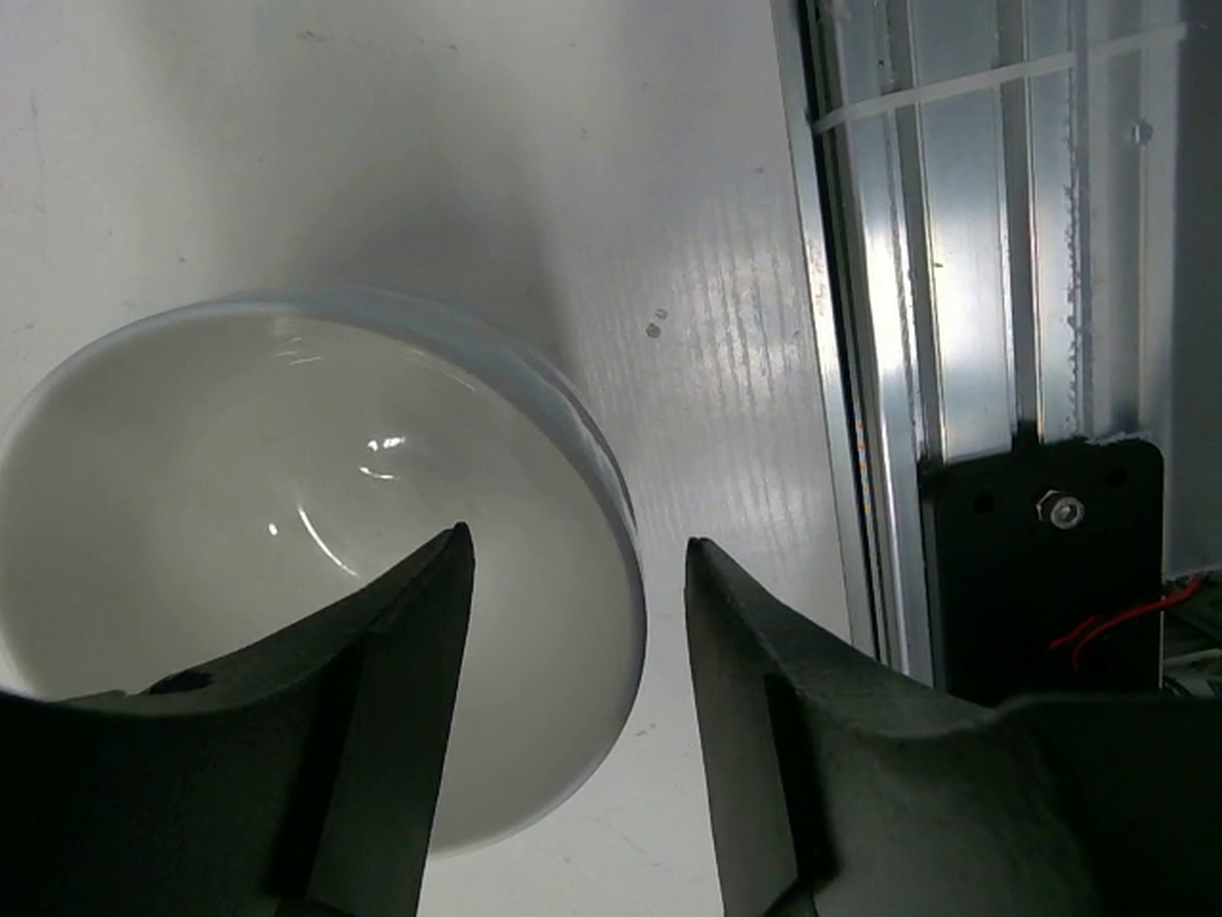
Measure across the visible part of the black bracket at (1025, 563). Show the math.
True span ≈ 7.2 cm
Edge pixels: (929, 571), (1162, 554)
Apparent span = √((1162 − 929)² + (571 − 554)²) = 234 px
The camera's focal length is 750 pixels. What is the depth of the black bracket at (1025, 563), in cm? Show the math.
Distance = focal length × true span ÷ apparent span = 750 × 7.2 ÷ 234 = 23.1 cm
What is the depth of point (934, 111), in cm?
19.5
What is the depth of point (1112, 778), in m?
0.031
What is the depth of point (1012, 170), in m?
0.200
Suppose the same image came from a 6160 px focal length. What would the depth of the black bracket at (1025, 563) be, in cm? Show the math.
Distance = focal length × true span ÷ apparent span = 6160 × 7.2 ÷ 234 = 189.5 cm
